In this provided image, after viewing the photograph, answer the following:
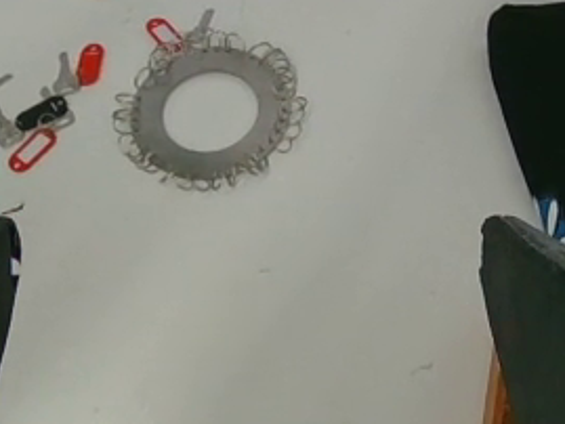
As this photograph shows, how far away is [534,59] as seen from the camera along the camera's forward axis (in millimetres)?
679

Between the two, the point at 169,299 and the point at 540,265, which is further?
the point at 169,299

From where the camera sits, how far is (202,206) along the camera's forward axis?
2.185 feet

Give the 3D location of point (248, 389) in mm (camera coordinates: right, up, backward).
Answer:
(-24, -124, -592)

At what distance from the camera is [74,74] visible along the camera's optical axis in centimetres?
73.9

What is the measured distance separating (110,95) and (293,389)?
31.0 centimetres

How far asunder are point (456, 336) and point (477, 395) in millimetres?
44

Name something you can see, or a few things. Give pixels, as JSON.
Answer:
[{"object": "keyring", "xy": [208, 112]}]

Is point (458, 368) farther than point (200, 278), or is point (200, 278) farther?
point (200, 278)

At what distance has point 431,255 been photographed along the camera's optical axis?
63.4cm

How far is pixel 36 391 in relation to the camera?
600 millimetres

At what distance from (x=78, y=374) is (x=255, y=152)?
225mm

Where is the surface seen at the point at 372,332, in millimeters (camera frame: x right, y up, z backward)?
(65, -87, -608)

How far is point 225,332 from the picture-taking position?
0.614m

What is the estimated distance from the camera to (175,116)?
0.711 m

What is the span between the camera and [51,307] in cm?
63.1

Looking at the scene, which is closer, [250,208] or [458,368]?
[458,368]

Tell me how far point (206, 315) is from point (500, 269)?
0.494 meters
